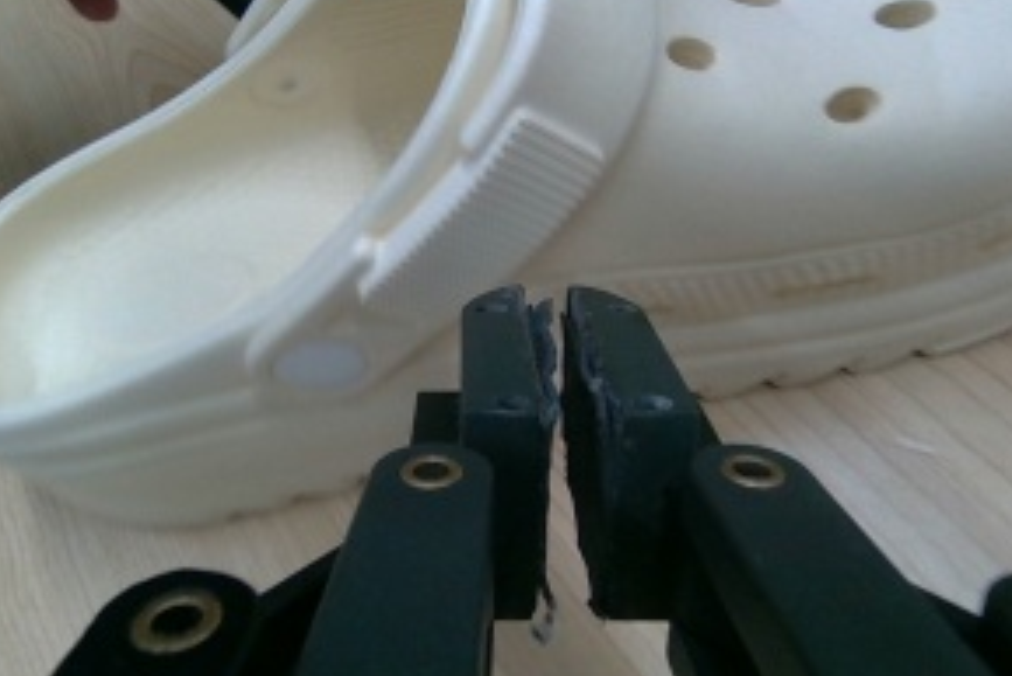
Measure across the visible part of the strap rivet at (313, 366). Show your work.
Physical span ≈ 1.7 cm
Edges: (274, 366), (365, 366)
Span in pixels = 365 - 274 = 91 px
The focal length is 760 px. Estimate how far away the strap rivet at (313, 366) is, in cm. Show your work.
Depth = focal length * physical span / span in pixels = 760 * 1.7 / 91 = 14.2 cm
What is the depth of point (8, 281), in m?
0.176
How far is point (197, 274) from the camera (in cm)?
17.1
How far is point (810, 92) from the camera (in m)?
0.125
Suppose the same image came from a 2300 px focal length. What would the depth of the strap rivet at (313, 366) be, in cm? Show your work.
Depth = focal length * physical span / span in pixels = 2300 * 1.7 / 91 = 43.0 cm
